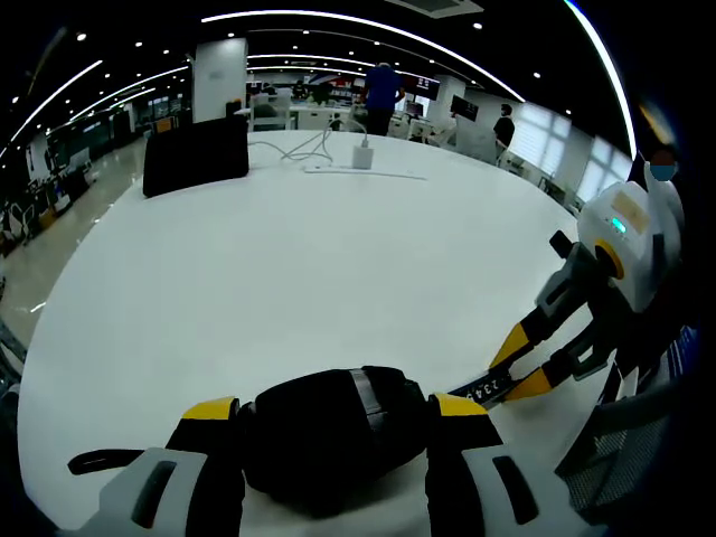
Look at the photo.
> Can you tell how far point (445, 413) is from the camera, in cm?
~8.2cm
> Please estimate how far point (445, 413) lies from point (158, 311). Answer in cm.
~23.3cm
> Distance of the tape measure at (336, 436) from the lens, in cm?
~6.8cm
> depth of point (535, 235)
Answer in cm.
~43.3cm
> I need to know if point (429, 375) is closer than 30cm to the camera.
yep
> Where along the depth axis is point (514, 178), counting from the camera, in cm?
~101.1cm
